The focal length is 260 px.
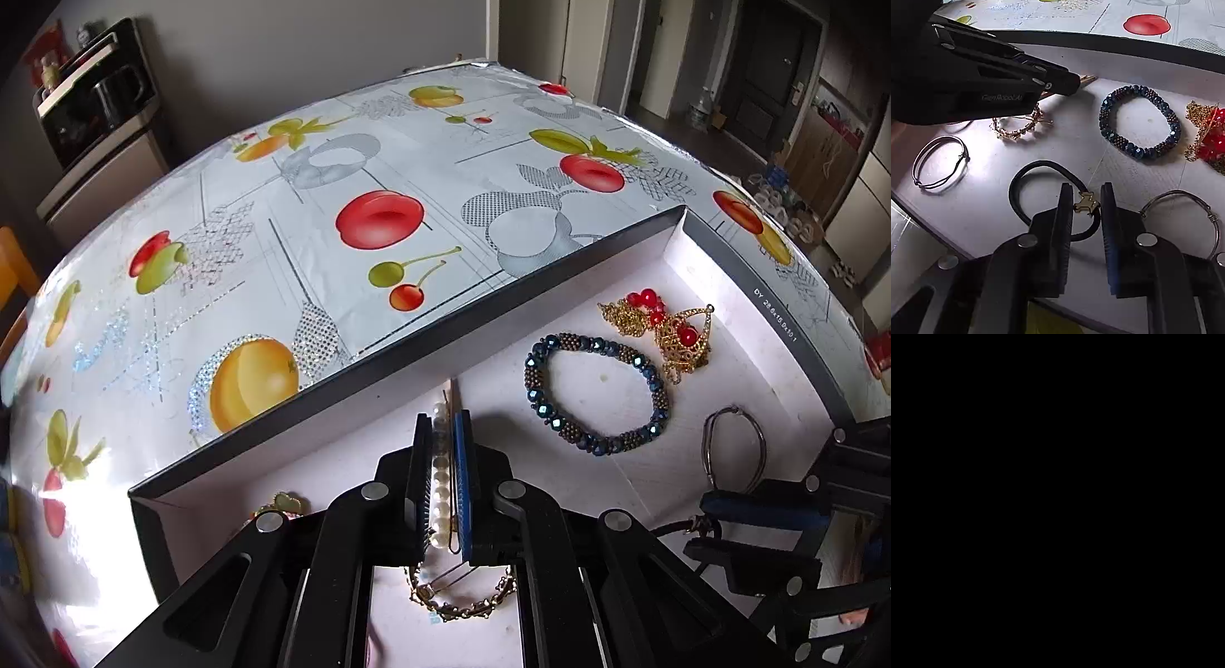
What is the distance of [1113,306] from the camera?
10.9 cm

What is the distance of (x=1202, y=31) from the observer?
22.2 cm

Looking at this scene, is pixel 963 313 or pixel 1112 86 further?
pixel 1112 86

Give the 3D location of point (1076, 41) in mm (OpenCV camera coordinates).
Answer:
(13, -97, 183)

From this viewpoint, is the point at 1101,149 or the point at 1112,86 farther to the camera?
the point at 1112,86

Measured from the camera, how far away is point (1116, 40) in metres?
0.166

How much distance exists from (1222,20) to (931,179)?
1.162 ft

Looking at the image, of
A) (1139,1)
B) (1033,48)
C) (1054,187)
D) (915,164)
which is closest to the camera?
(1054,187)

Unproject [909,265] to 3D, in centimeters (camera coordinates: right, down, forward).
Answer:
(-10.0, 6.9, 14.4)

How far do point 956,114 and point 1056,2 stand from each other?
327 millimetres

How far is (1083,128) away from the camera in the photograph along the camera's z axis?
0.173 meters

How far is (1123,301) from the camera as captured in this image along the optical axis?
0.360 ft

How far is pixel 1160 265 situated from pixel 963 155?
0.154m

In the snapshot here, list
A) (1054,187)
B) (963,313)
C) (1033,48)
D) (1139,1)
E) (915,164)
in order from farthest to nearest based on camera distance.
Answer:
(1139,1) > (1033,48) > (915,164) > (1054,187) > (963,313)

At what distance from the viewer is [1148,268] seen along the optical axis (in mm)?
73

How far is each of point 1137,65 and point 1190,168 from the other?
8.7 centimetres

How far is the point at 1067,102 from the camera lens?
0.626 ft

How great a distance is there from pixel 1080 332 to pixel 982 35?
0.634 feet

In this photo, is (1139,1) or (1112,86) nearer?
(1112,86)

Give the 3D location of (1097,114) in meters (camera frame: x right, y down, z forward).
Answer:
(0.027, -0.037, 0.177)

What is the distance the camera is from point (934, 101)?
0.085 metres

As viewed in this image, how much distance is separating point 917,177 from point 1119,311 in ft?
0.549

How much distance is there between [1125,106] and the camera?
0.176 meters
